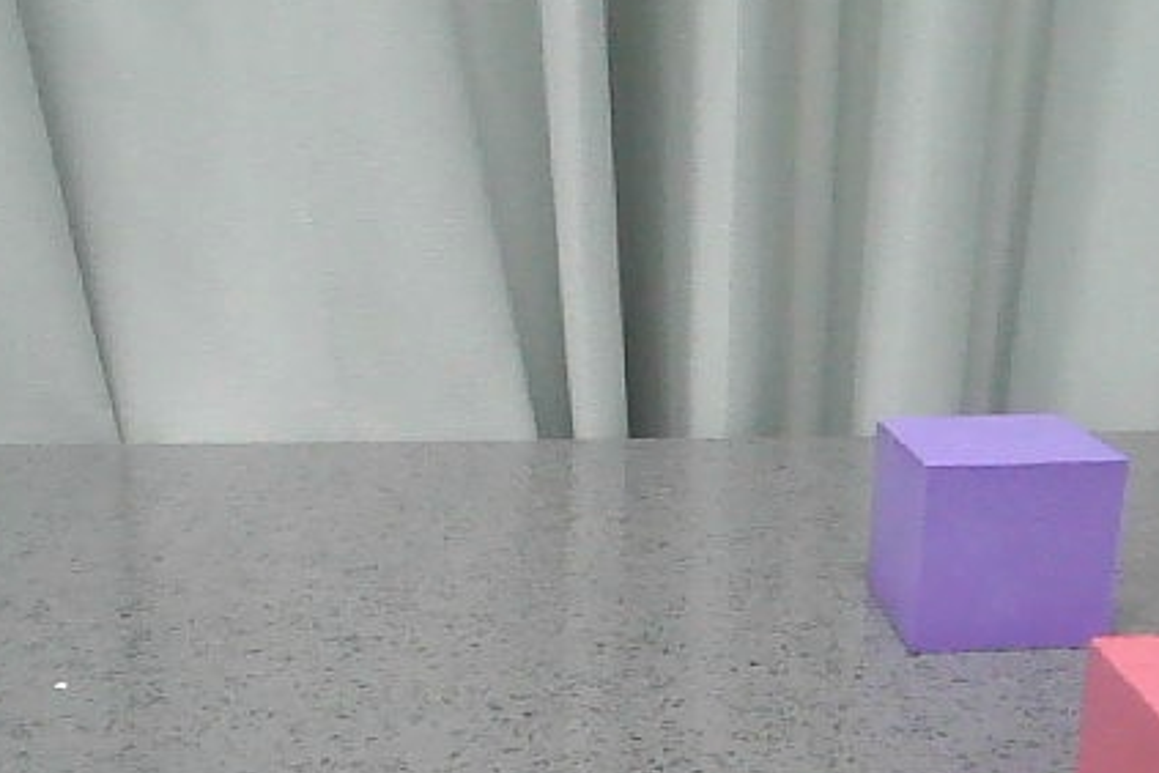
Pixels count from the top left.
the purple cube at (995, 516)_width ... 7.9 cm.
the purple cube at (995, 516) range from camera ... 39.6 cm.
